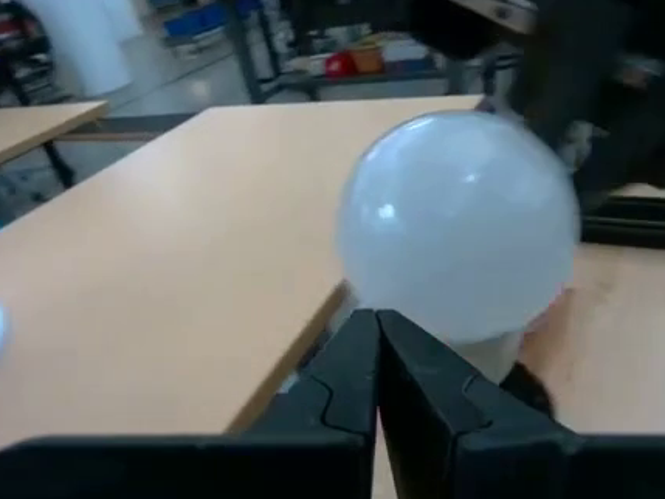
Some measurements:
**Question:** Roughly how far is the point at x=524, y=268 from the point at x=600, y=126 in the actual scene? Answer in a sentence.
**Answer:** The segment joining the point at x=524, y=268 and the point at x=600, y=126 has a length of 2.3 inches.

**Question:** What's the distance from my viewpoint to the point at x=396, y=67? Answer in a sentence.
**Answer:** The point at x=396, y=67 is at a depth of 95.8 inches.

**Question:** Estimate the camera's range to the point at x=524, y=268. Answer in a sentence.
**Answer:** In camera coordinates, the point at x=524, y=268 has a depth of 5.3 inches.

